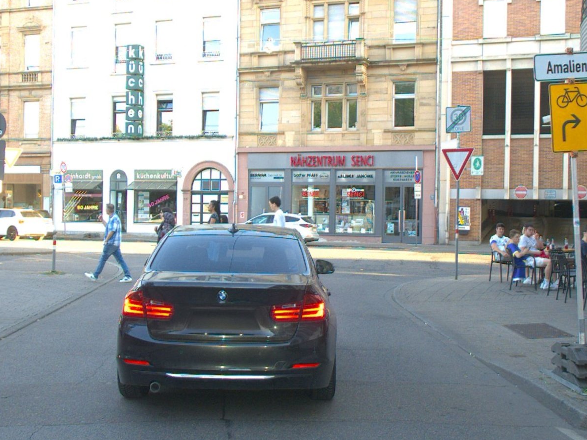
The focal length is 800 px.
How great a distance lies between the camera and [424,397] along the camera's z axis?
22.7ft

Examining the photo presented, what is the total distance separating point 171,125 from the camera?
50.0 meters

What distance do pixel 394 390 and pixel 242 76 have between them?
36.5 metres

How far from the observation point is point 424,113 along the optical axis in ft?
128

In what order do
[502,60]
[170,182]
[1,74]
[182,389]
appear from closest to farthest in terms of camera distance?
1. [182,389]
2. [502,60]
3. [170,182]
4. [1,74]

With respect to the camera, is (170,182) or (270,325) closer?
(270,325)

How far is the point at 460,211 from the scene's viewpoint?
38167 millimetres

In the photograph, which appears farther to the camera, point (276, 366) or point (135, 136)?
point (135, 136)

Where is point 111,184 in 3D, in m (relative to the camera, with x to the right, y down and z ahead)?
(-10.35, -1.92, 45.27)

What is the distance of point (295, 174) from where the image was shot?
41.6m

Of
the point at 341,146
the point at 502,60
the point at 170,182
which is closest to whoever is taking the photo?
the point at 502,60

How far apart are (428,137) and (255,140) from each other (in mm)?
9197

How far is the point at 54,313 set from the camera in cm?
1258

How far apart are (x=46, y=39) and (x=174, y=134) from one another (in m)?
10.2

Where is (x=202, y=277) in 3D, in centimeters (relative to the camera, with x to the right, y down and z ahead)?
(-68, 40, 591)

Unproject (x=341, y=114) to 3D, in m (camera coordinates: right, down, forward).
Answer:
(2.83, -5.85, 46.52)

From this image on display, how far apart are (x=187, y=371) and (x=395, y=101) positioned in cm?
4096

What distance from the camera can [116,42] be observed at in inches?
1781

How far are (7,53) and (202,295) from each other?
45904 millimetres

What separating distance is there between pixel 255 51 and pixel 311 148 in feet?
19.6

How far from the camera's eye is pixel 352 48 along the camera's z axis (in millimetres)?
39428

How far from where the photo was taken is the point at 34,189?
171ft

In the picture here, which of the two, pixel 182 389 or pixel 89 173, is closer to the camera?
pixel 182 389
